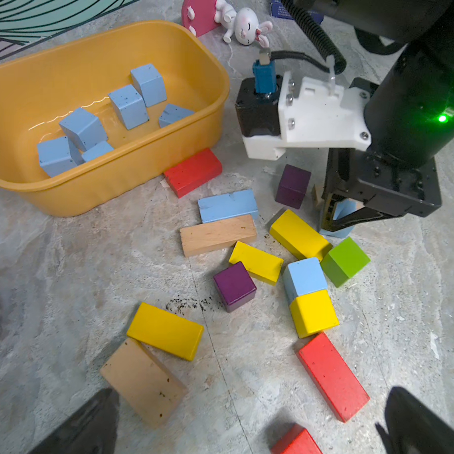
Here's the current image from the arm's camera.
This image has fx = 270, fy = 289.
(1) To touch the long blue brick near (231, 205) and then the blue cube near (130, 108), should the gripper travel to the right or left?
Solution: Left.
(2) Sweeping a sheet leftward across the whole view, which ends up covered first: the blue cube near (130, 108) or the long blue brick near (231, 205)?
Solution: The long blue brick.
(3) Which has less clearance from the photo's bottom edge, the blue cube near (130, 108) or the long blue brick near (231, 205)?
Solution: The long blue brick.
